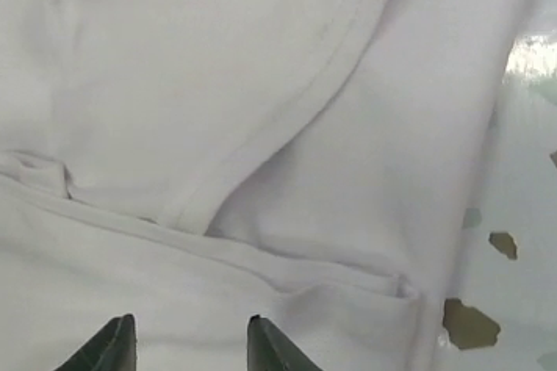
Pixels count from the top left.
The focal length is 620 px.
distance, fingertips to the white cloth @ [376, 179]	3.6 inches
